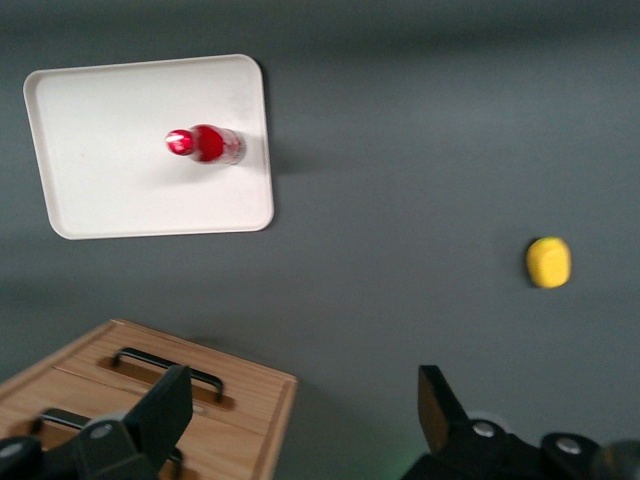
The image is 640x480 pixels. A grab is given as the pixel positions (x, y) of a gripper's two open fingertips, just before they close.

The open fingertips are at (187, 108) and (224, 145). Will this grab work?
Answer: No

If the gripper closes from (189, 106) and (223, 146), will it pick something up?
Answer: No

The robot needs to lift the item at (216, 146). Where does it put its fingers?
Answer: [[196, 166], [198, 120]]

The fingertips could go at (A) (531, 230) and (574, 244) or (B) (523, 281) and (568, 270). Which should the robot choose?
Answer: B

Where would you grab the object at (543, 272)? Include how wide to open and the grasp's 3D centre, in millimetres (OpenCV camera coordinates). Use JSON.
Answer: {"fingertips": [[517, 258], [570, 262]], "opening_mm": 83, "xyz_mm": [341, 31, 596]}

